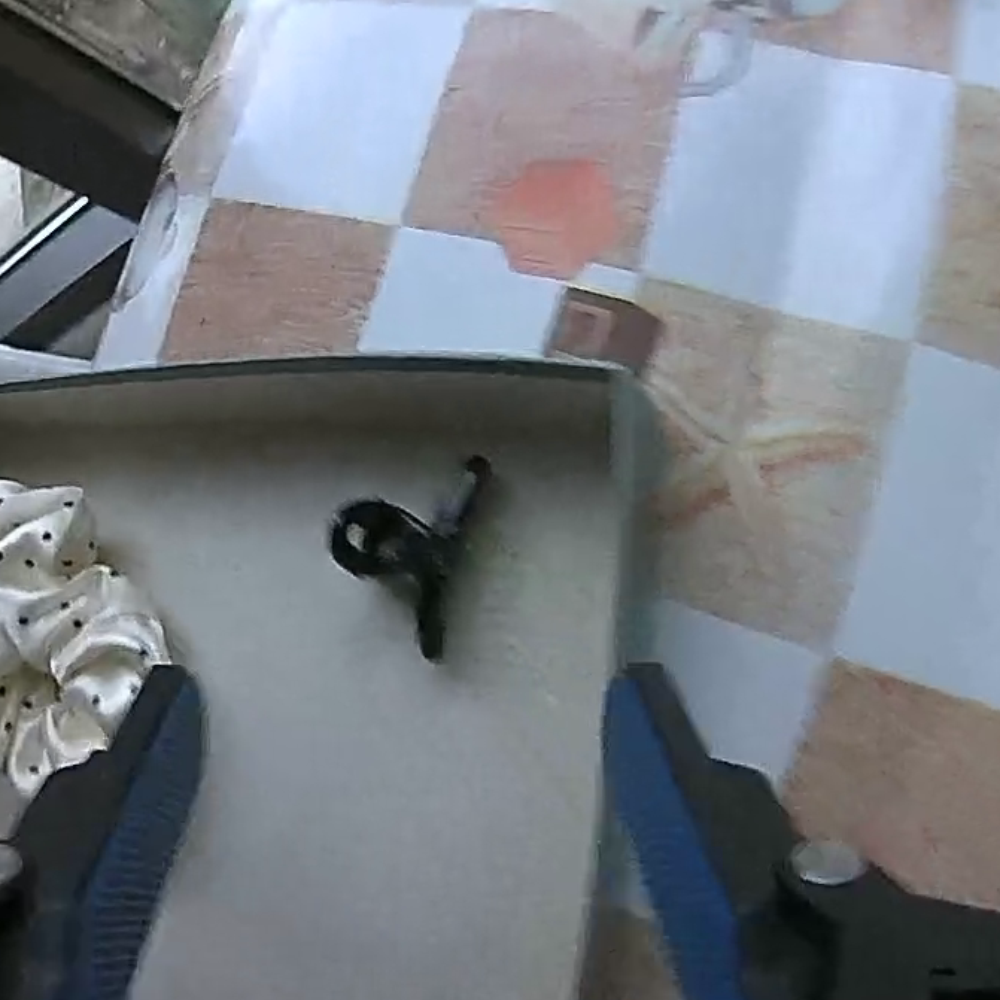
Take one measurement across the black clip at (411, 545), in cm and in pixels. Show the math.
Actual span ≈ 2.8 cm
Edge pixels: (331, 525), (458, 558)
Span in the image = sqrt((458 - 331)^2 + (558 - 525)^2) = 131 px
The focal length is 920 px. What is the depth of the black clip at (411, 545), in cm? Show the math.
Distance from the camera = focal length * actual span / span in the image = 920 * 2.8 / 131 = 19.7 cm
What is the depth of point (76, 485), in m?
0.258
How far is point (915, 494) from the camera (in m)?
0.165
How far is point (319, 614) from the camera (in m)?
0.217
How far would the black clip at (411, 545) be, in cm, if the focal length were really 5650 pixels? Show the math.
Distance from the camera = focal length * actual span / span in the image = 5650 * 2.8 / 131 = 120.8 cm
